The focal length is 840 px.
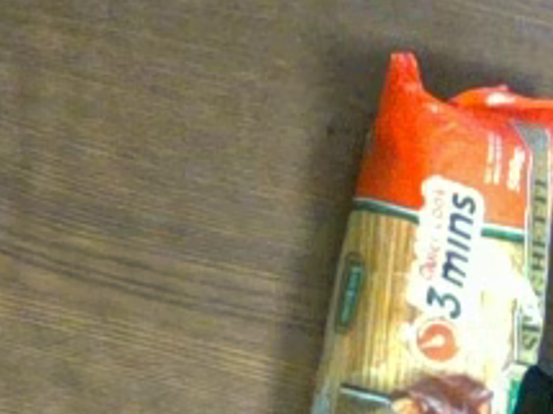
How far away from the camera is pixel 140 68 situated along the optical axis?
0.388 m

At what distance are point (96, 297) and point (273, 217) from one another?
0.088 meters

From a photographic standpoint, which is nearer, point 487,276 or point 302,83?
point 487,276

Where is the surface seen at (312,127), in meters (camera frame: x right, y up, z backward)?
(0.015, 0.037, -0.397)

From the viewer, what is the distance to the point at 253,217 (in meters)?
0.387

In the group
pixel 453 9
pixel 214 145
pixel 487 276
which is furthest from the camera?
pixel 453 9

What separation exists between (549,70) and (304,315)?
163mm

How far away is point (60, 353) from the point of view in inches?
14.37

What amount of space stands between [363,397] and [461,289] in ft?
0.188

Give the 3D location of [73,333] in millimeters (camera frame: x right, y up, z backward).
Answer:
(-90, -56, -367)

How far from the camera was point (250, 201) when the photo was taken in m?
0.388

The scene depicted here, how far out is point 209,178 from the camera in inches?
15.20

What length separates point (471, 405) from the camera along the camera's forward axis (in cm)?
34.8

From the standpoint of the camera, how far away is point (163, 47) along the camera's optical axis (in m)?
0.391

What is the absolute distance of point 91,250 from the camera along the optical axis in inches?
14.69

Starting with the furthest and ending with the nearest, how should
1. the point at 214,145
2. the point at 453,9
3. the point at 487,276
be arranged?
1. the point at 453,9
2. the point at 214,145
3. the point at 487,276

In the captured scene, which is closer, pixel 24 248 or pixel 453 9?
pixel 24 248

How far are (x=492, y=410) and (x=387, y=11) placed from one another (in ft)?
0.600

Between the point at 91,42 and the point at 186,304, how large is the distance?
0.427 feet

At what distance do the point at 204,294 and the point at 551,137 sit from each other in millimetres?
163

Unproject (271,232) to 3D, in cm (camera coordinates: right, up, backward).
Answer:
(-0.4, -1.1, -38.7)

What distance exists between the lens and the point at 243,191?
0.387m
